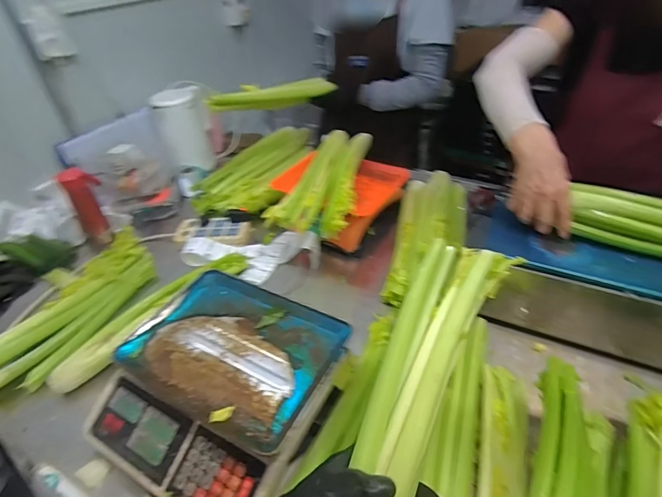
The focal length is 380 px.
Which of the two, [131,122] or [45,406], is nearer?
[45,406]

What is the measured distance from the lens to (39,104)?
99.5 cm

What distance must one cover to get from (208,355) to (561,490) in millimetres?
487

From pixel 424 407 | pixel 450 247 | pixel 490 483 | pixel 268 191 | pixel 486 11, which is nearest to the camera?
pixel 424 407

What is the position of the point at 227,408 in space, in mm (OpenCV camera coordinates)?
(-144, 222, 529)

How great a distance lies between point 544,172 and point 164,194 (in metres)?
0.942

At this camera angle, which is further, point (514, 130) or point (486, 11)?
point (486, 11)

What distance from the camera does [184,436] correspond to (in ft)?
1.763

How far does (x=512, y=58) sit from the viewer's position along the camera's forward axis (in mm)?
684

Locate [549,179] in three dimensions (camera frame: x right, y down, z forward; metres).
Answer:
(0.362, -0.115, 0.630)

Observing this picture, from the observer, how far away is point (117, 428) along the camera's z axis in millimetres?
583

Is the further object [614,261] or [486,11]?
[486,11]

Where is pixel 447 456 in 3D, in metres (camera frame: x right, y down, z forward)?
(0.161, 0.286, 0.524)

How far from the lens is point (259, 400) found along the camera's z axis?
0.536m

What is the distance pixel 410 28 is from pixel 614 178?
0.653 m

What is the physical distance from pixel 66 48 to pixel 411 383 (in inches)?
44.42

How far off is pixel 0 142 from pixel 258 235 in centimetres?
65.8

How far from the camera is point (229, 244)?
946mm

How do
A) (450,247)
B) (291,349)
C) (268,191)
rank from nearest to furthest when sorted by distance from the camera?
(450,247), (291,349), (268,191)

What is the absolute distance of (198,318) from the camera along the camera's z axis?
2.182 feet

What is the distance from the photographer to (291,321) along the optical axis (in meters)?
0.642

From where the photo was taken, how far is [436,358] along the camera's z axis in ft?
1.253

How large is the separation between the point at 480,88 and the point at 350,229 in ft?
1.251
